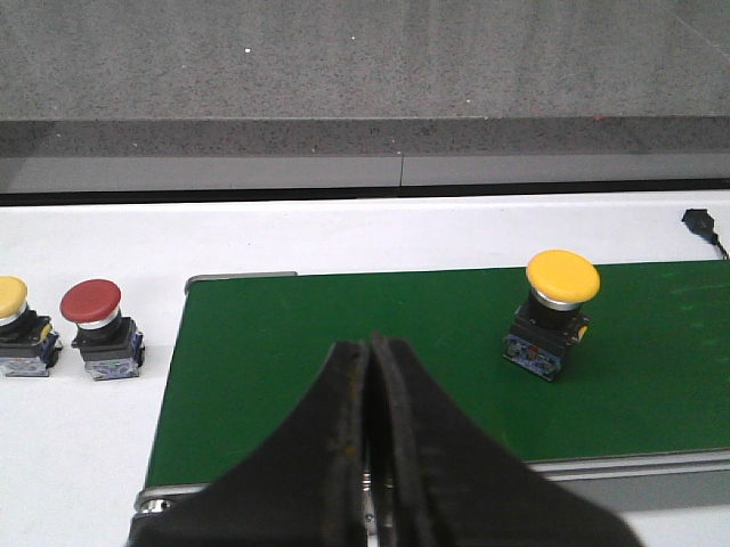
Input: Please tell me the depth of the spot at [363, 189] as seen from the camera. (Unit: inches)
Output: From the viewpoint of this photo, the spot at [363, 189] is 23.6 inches away.
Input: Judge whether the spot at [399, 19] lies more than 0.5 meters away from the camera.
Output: Yes
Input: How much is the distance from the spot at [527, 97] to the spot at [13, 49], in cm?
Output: The spot at [13, 49] lies at a distance from the spot at [527, 97] of about 55.9 centimeters.
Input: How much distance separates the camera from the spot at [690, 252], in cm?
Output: Along the camera's viewing axis, the spot at [690, 252] is 53.4 centimeters out.
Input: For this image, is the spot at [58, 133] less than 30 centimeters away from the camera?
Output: No
